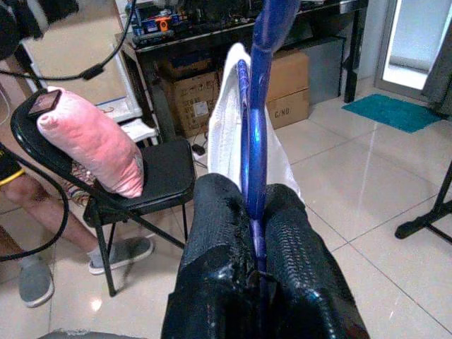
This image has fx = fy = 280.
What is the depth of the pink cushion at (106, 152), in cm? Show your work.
Physical size ≈ 33.8 cm
Opposite edges: (55, 109), (142, 183)
Size in the image = sqrt((142 - 55)^2 + (183 - 109)^2) = 114 px
Depth = focal length * physical size / size in the image = 280 * 33.8 / 114 = 83.0 cm
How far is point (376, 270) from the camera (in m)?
0.943
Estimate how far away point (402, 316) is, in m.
0.830
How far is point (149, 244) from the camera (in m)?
1.191
